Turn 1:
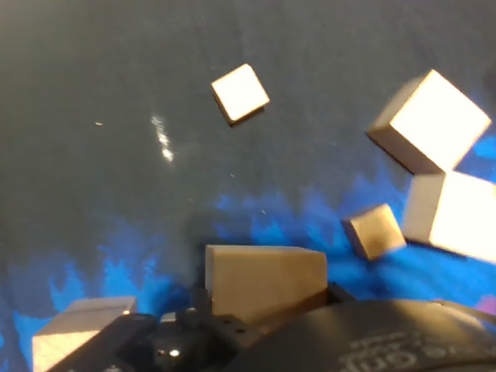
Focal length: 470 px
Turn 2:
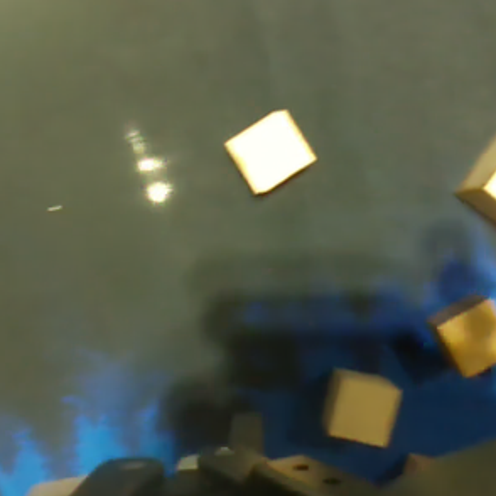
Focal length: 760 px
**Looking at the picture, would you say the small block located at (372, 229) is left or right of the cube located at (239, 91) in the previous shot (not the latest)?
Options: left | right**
right

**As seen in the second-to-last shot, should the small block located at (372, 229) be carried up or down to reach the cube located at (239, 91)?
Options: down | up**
up

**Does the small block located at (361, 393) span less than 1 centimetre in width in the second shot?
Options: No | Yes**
No

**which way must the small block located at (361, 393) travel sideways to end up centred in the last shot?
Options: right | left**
left

